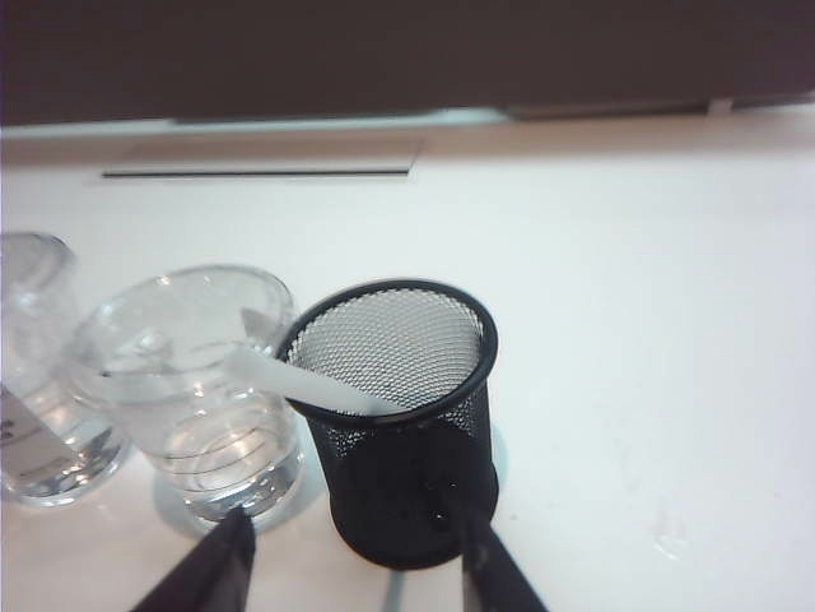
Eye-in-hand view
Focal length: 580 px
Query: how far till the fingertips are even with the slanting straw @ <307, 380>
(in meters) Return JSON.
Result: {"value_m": 0.112}
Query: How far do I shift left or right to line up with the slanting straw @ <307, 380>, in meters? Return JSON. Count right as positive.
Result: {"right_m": -0.035}
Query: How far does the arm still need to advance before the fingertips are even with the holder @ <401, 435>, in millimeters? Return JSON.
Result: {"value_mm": 95}
